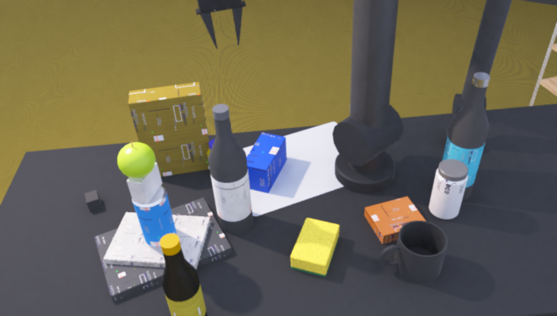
The distance of the box located at (266, 161) from the block located at (93, 201) is about 0.405 metres.
The spot at (210, 0) appears at a camera distance of 1.290 metres.
Along the optical axis, the box located at (266, 161) is offset behind the bottle located at (230, 176) by 0.173 metres.
In this image, the depth of the spot at (427, 176) is roughly 1.190 metres.
A straight line from the spot at (210, 0) to the bottle located at (230, 176) would be 0.555 metres long.
The 3D distance between the spot at (181, 136) and the spot at (167, 110) comes to 0.078 metres.
